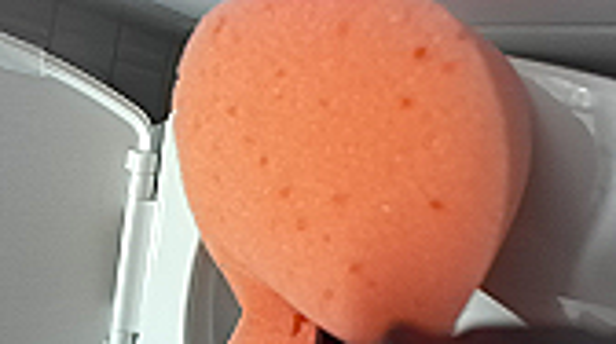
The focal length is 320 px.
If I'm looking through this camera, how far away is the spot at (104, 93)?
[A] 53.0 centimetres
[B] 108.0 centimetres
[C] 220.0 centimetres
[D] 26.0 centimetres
[D]
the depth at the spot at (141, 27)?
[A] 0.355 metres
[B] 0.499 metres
[B]
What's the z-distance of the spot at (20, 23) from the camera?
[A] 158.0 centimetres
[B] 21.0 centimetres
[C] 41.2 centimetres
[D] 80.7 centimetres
[C]
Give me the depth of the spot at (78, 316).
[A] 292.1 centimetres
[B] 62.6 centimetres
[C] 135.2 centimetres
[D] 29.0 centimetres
[D]
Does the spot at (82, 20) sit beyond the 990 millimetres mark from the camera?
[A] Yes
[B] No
[B]
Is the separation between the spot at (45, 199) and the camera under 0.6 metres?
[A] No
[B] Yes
[B]
